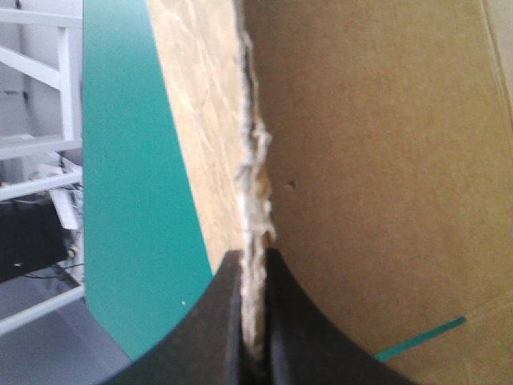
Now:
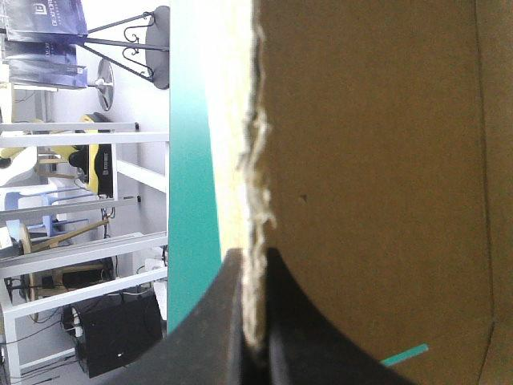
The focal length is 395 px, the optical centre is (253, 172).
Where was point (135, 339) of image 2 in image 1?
[33, 247]
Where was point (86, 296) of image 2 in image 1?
out of view
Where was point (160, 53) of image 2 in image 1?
out of view
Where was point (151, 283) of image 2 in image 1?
[48, 191]
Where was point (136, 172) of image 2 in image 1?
[21, 62]
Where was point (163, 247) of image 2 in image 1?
[59, 152]
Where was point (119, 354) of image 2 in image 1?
[18, 264]
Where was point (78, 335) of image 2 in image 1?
out of view
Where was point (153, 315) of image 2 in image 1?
[52, 224]
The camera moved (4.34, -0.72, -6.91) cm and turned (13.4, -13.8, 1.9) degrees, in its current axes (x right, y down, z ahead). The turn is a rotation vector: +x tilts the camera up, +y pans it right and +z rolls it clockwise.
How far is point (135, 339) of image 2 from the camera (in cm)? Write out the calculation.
Same point in image 1: (33, 247)
Lens distortion: small
With the camera's turn undone = (33, 247) rotated by (-13.4, 13.8, -1.9) degrees = (138, 342)
Parallax in x = 138 - 135 = 3 px, too small to triangulate
Estimated depth ≈ 220.8 cm
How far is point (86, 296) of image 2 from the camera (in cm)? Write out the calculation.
Same point in image 1: out of view, so can't triangulate
Estimated depth ≈ 192.4 cm
